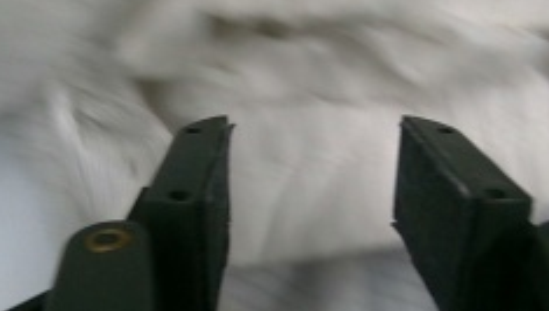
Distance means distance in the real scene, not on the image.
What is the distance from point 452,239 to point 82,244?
5.6 centimetres

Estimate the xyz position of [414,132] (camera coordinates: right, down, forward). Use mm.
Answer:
(28, -5, 100)

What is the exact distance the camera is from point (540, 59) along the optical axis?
180mm

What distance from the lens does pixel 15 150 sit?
0.555 feet

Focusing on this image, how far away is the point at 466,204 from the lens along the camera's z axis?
0.076m

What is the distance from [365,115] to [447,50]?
39 mm

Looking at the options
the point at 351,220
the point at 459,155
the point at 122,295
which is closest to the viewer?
the point at 122,295

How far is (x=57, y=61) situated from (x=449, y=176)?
150mm

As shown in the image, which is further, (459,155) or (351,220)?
(351,220)

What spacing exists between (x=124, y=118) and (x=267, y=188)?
0.182 ft

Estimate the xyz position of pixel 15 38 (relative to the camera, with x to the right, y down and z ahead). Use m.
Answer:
(-0.093, -0.042, 0.181)

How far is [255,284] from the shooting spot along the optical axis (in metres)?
0.151

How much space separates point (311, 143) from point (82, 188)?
0.248 ft

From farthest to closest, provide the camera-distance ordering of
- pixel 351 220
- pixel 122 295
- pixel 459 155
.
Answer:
pixel 351 220, pixel 459 155, pixel 122 295

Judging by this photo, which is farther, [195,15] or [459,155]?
[195,15]

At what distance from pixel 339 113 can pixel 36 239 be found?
4.19 inches

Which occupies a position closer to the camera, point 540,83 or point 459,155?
point 459,155

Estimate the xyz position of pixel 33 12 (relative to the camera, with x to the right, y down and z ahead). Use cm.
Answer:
(-8.6, -5.1, 18.2)

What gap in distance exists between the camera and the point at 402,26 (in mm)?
185

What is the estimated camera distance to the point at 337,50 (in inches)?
7.23

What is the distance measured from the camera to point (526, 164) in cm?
16.7

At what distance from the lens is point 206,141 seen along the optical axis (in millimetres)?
98

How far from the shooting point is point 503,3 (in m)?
0.191
